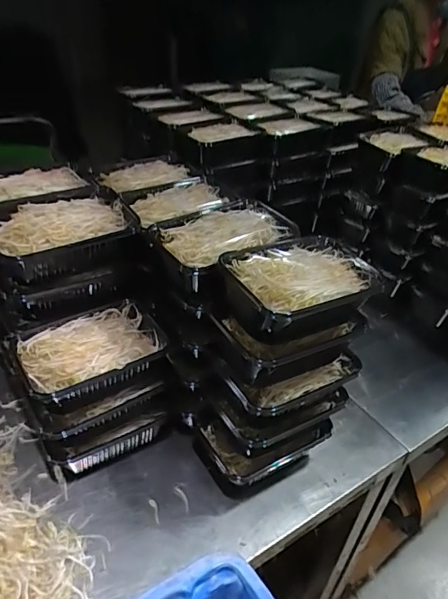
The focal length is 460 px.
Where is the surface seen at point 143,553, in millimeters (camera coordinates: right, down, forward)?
(-98, 311, 565)

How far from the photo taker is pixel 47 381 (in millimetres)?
552

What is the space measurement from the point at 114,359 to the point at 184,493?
0.22 metres

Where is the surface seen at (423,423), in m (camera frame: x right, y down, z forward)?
(0.336, 0.209, 0.774)

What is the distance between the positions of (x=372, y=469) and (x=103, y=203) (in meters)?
0.55

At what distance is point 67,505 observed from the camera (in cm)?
61.3

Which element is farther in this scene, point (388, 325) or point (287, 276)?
point (388, 325)

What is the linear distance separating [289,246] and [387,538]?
854 millimetres

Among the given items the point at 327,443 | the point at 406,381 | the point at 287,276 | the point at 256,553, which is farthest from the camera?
the point at 406,381

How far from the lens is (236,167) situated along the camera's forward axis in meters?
1.05

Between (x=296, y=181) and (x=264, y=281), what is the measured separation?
71.4 centimetres

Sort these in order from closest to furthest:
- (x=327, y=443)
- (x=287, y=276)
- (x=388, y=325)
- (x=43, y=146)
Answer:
1. (x=287, y=276)
2. (x=327, y=443)
3. (x=388, y=325)
4. (x=43, y=146)

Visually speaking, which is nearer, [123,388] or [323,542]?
[123,388]

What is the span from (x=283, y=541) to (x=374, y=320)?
545mm

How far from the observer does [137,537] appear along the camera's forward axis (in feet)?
1.90

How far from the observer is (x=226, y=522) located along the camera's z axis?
1.986 feet

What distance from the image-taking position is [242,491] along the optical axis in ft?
2.12

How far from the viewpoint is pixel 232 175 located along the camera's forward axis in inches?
41.38

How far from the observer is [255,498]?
2.101 ft

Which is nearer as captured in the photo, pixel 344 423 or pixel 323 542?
pixel 344 423

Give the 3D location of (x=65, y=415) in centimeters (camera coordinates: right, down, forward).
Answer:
(-20.4, 15.0, 59.3)

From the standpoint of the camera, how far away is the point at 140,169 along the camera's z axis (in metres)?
0.79

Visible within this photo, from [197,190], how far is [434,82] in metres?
1.54
